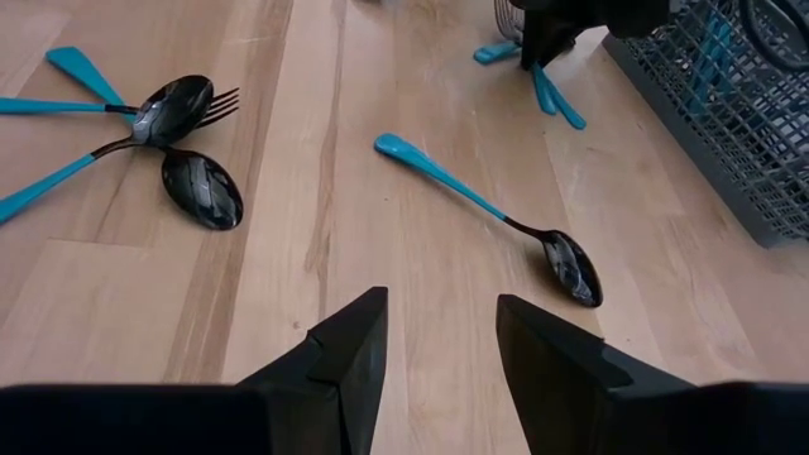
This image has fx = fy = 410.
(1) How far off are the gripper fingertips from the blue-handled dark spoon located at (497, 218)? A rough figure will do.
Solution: The gap is 19 cm.
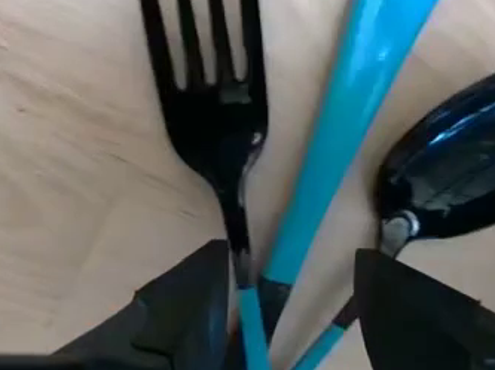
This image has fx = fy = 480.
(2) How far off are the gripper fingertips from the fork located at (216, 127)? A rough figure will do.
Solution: The gap is 4 cm.
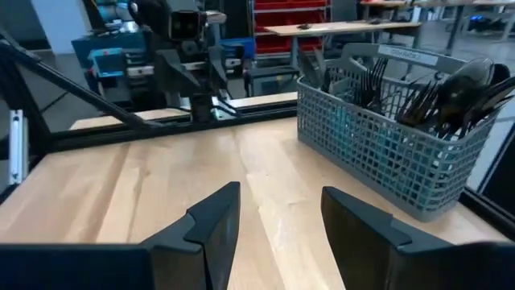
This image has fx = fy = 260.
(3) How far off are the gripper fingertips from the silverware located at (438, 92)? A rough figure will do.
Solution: The gap is 30 cm.
